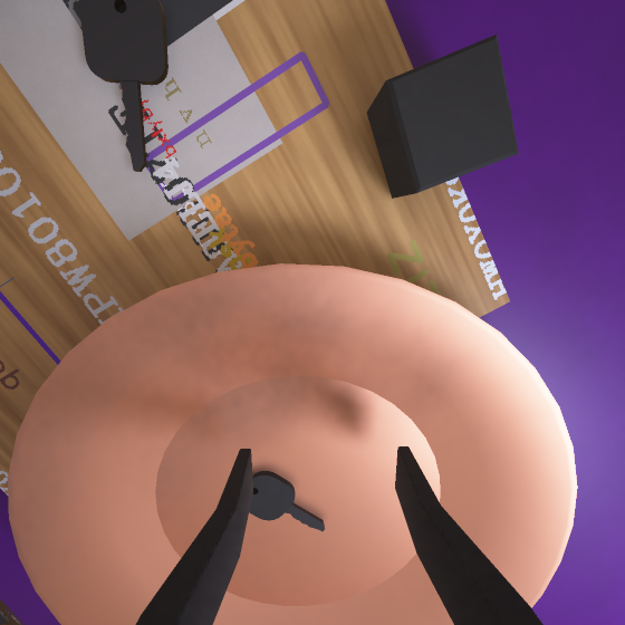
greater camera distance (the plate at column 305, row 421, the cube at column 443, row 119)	plate
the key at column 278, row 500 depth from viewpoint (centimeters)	16.3
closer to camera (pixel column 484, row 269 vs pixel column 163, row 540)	pixel column 484, row 269
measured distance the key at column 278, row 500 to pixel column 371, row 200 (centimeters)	14.6
